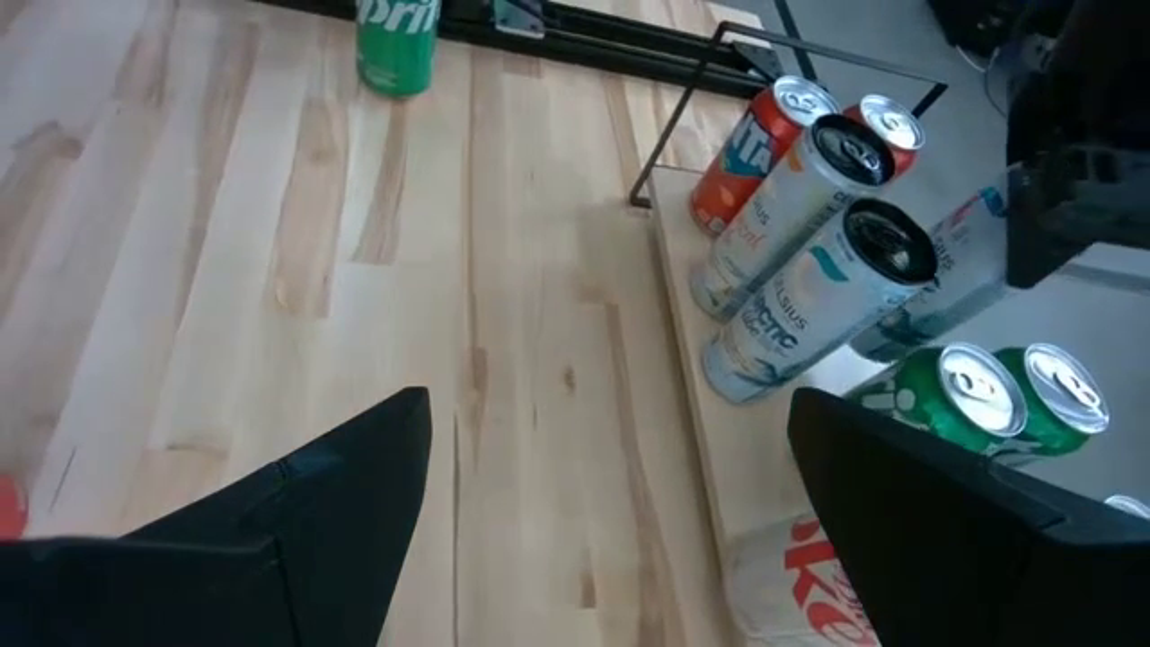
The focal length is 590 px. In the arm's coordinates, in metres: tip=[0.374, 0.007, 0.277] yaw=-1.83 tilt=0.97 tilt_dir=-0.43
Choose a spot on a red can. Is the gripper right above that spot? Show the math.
Red can: pixel (793, 101)
Spot straight below the gripper: (469, 615)
Offset right in the image: about 0.173 m
Offset up in the image: about 0.303 m
Image right, in the arm's axes = (cos(yaw), sin(yaw)) = (cos(-1.83), sin(-1.83)) = (-0.256, -0.967)
Image up, in the arm's axes = (-sin(yaw), cos(yaw)) = (0.967, -0.256)
Move = offset right * image right + offset up * image up = 0.173 * (-0.256, -0.967) + 0.303 * (0.967, -0.256) = (0.249, -0.245) m
Target = tip + move = (0.374, 0.007) + (0.249, -0.245) = (0.623, -0.238) m
Distance to move = sqrt(0.249^2 + (-0.245)^2) = 0.349 m
Lined up (within 0.02 m)? 0.349 >= 0.02, so no
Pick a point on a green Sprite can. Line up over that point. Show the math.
Green Sprite can: pixel (947, 392)
Spot straight below the gripper: (469, 615)
Offset right in the image: about 0.218 m
Offset up in the image: about 0.090 m
Image right, in the arm's axes = (cos(yaw), sin(yaw)) = (cos(-1.83), sin(-1.83)) = (-0.256, -0.967)
Image up, in the arm's axes = (-sin(yaw), cos(yaw)) = (0.967, -0.256)
Move = offset right * image right + offset up * image up = 0.218 * (-0.256, -0.967) + 0.090 * (0.967, -0.256) = (0.031, -0.234) m
Target = tip + move = (0.374, 0.007) + (0.031, -0.234) = (0.405, -0.227) m
Distance to move = sqrt(0.031^2 + (-0.234)^2) = 0.236 m
Lined up before moving (within 0.02 m)? 0.236 >= 0.02, so no
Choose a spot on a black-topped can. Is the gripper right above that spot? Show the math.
Black-topped can: pixel (832, 171)
Spot straight below the gripper: (469, 615)
Offset right in the image: about 0.157 m
Offset up in the image: about 0.200 m
Image right, in the arm's axes = (cos(yaw), sin(yaw)) = (cos(-1.83), sin(-1.83)) = (-0.256, -0.967)
Image up, in the arm's axes = (-sin(yaw), cos(yaw)) = (0.967, -0.256)
Move = offset right * image right + offset up * image up = 0.157 * (-0.256, -0.967) + 0.200 * (0.967, -0.256) = (0.153, -0.203) m
Target = tip + move = (0.374, 0.007) + (0.153, -0.203) = (0.527, -0.196) m
Distance to move = sqrt(0.153^2 + (-0.203)^2) = 0.254 m
Lined up (within 0.02 m)? 0.254 >= 0.02, so no
